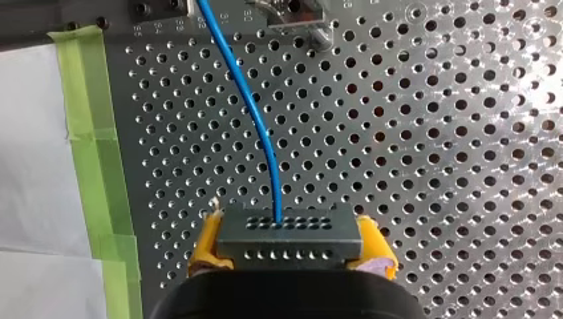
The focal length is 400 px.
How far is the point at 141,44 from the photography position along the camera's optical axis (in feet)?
1.14

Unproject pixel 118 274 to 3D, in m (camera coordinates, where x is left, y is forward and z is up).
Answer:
(0.163, 0.399, -0.103)

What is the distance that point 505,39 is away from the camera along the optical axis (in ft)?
0.95

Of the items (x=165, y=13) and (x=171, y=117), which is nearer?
(x=165, y=13)

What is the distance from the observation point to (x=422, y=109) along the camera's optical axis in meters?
0.31

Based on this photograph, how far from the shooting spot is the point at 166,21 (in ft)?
1.11

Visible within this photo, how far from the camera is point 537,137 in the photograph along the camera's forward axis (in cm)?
29.9

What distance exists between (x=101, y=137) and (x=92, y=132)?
0.034 feet

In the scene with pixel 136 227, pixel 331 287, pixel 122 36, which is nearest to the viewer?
pixel 331 287

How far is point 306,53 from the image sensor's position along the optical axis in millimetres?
321

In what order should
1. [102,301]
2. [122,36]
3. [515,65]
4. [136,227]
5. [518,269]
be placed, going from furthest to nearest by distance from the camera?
[102,301], [136,227], [122,36], [518,269], [515,65]

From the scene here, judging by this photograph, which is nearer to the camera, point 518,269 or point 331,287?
point 331,287

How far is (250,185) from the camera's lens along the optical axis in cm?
35.2

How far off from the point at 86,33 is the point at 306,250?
0.34 m

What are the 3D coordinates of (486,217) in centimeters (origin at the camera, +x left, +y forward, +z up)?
(-16.0, 31.7, -3.7)

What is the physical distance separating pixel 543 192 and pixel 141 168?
1.104 ft

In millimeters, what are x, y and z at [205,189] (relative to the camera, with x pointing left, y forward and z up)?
(71, 362, -17)

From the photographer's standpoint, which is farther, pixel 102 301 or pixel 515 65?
pixel 102 301

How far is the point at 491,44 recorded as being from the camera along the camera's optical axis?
0.965ft

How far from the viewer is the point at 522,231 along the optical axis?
31.4 cm

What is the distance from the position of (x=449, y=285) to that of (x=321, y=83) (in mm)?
197

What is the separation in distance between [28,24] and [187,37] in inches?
6.38

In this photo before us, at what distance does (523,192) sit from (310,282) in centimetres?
28.7
